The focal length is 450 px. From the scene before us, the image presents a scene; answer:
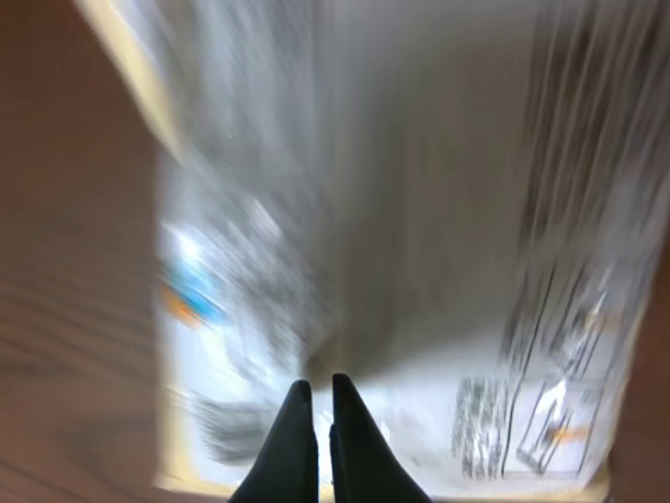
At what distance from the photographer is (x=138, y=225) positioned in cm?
13.5

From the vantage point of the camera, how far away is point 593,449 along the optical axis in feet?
0.47

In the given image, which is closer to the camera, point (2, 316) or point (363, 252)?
point (363, 252)

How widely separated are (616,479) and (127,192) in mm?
173

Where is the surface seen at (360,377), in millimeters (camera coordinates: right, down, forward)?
(8, 40, 144)

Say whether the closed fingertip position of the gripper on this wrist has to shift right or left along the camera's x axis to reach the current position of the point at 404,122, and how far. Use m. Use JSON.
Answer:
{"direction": "right", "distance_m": 0.023}

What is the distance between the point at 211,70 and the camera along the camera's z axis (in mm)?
114

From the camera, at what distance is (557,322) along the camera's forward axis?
127 millimetres

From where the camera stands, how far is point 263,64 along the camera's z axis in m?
0.11

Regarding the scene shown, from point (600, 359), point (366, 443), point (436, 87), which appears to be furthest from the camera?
point (600, 359)

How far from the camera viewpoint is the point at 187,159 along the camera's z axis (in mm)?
124

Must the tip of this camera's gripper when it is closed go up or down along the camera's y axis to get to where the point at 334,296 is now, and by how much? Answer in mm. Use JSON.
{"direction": "up", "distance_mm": 21}

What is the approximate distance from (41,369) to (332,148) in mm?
142

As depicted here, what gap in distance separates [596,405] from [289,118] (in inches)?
4.71

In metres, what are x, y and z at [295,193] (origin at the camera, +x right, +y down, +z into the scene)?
(-0.011, -0.016, 0.123)

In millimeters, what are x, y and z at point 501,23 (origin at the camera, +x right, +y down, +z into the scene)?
(37, -50, 102)

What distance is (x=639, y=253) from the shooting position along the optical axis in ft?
0.38

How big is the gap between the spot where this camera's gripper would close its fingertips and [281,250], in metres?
0.05

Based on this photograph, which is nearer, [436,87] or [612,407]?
[436,87]

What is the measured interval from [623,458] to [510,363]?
4.8cm

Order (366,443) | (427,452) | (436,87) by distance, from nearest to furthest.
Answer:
(366,443), (436,87), (427,452)

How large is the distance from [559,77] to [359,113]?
1.79 inches

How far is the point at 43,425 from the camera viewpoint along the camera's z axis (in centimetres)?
17.9

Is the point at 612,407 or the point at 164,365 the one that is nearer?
the point at 612,407

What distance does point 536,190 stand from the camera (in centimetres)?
11.4

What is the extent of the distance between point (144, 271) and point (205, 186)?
1.49 inches

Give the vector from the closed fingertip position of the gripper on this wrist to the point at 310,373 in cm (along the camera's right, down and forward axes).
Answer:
(-0.2, 0.5, 5.2)
